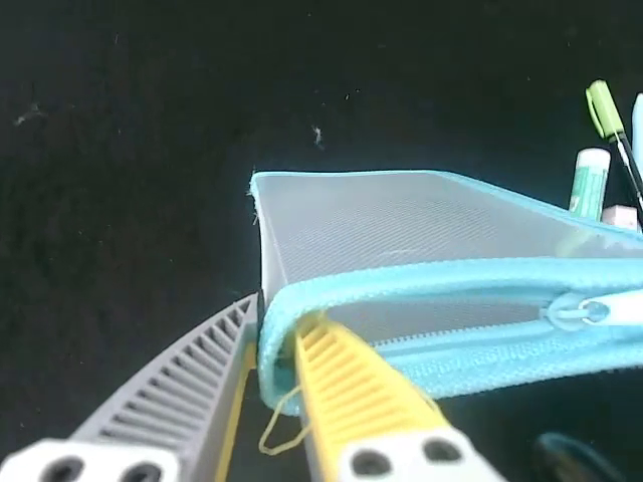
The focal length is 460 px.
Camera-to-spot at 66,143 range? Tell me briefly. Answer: About 331 millimetres.
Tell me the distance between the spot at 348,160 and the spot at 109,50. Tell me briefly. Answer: Best guess: 199 millimetres.
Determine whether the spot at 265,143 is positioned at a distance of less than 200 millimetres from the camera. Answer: nope
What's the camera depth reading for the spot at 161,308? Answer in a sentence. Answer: The spot at 161,308 sits about 306 millimetres away.
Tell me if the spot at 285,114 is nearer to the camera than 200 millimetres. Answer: nope
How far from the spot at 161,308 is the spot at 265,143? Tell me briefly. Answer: Straight line: 136 millimetres.
